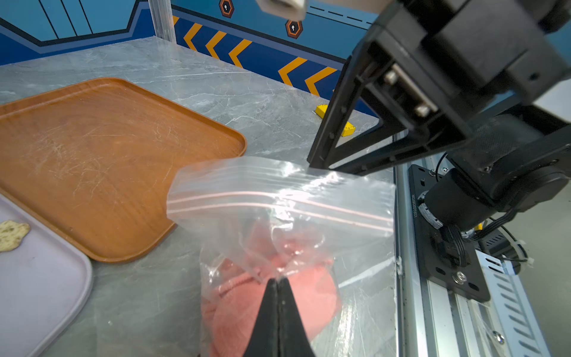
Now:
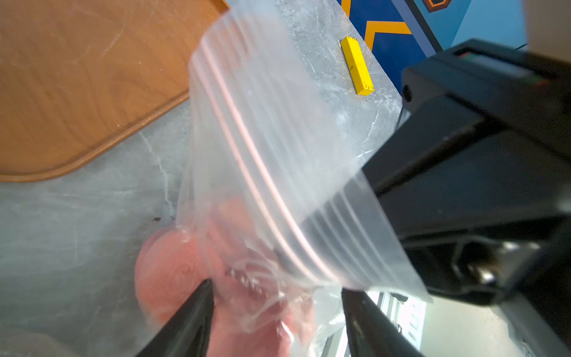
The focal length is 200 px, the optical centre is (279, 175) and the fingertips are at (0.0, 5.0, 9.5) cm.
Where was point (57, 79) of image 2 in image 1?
[141, 202]
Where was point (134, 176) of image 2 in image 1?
[188, 244]
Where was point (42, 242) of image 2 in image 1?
[139, 299]
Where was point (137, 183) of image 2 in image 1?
[191, 248]
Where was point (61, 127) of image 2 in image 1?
[145, 226]
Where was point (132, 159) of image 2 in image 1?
[185, 234]
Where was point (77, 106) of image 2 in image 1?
[152, 213]
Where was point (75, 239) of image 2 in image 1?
[157, 294]
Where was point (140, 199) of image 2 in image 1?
[194, 258]
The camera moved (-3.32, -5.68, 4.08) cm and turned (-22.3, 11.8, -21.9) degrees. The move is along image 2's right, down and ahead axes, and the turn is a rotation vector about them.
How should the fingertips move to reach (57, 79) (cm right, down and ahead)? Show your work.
Match in image 1: (141, 202)
Lens distortion: small, but non-square pixels can throw off triangulation
Estimated depth ≈ 12.9 cm
Right of the camera ≈ -14.4 cm
Down from the camera ≈ -5.8 cm
Offset = (right, down, depth) - fingertips = (-14.4, -5.8, 12.9) - (0.0, 5.0, 9.5) = (-14.4, -10.8, 3.4) cm
Between the fingers? no
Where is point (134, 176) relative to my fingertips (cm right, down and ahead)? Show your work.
Match in image 1: (188, 244)
Lens distortion: small, but non-square pixels can throw off triangulation
Estimated depth ≈ 14.1 cm
Right of the camera = (x - centre x) · depth / focal length = (134 - 279) · 14.1 / 200 = -10.2 cm
Down from the camera = (y - centre y) · depth / focal length = (176 - 175) · 14.1 / 200 = 0.1 cm
Offset = (right, down, depth) - fingertips = (-10.2, 0.1, 14.1) - (0.0, 5.0, 9.5) = (-10.2, -4.9, 4.6) cm
Between the fingers? no
